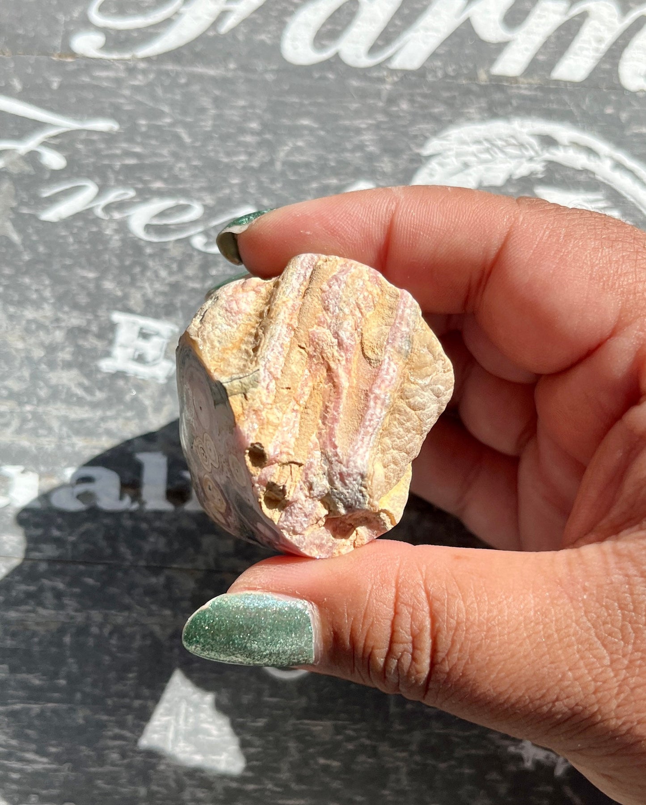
Question: So how far is the point at column 589, row 0 from the rough mineral specimen @ column 308, row 404 in millimeters? Tell me briefly.
Answer: Around 144 millimeters, point to point.

Question: How far off is the rough mineral specimen @ column 308, row 404 from whoever took this picture in millimeters? Answer in a sentence.
Answer: That's 183 millimeters.

Question: dist the point at column 243, row 396 to the point at column 0, row 184 in millimeters? Tell me briefly.
Answer: Estimated: 109 millimeters.

Question: How far is the point at column 589, row 0 from me, looking through this camera in millimeters? Tell me briefly.
Answer: 267 millimeters.

Question: Given 93 millimeters, is the point at column 581, row 348 nearer the camera than that?
Answer: No

Question: The point at column 0, row 184 is how far from the camera in millimeters? Tell me briefly.
Answer: 254 millimeters from the camera.

